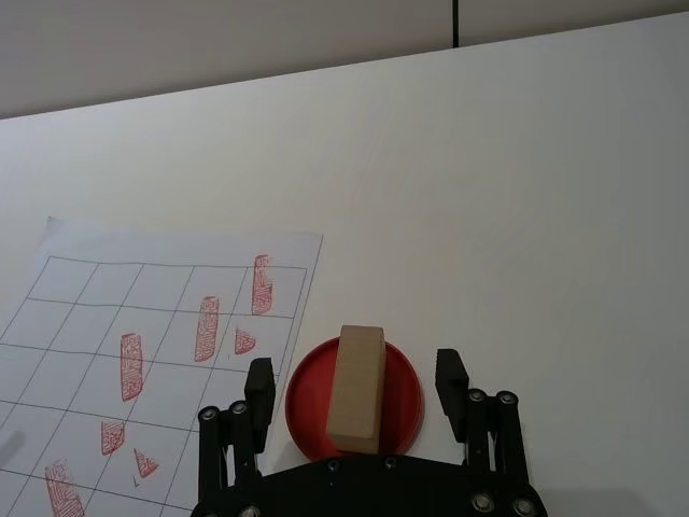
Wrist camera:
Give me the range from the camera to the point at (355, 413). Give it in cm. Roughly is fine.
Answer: about 16 cm
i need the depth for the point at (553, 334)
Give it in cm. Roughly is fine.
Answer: about 21 cm
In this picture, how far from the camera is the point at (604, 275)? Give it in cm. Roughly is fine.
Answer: about 22 cm
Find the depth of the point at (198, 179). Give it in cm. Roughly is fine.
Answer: about 32 cm
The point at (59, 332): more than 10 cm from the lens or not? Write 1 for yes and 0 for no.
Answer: 1
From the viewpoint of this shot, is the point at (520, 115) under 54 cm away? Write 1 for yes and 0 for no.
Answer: 1
